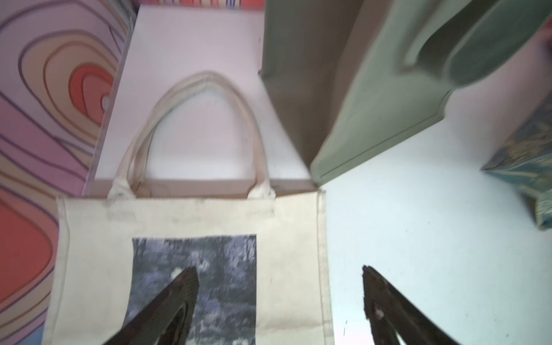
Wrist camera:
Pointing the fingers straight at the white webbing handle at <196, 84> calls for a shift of 139 millimetres to the left and 61 millimetres up.
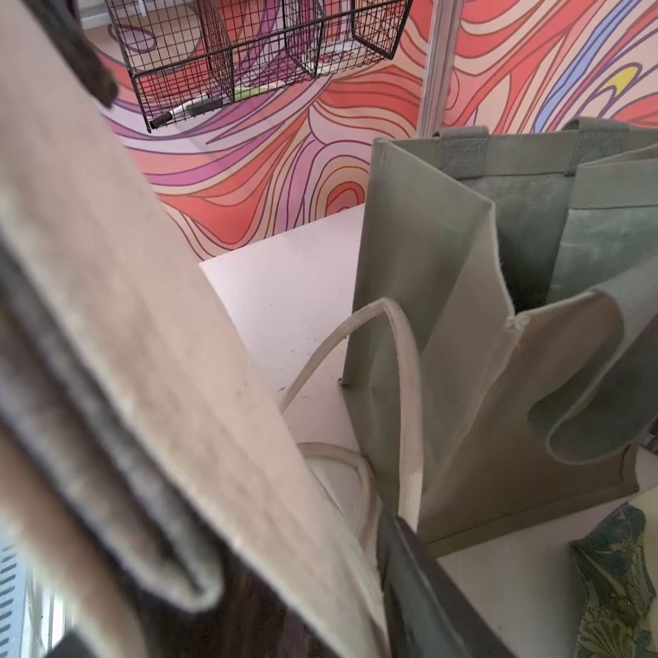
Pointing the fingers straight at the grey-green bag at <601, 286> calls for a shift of 141 millimetres to the right and 31 millimetres up.
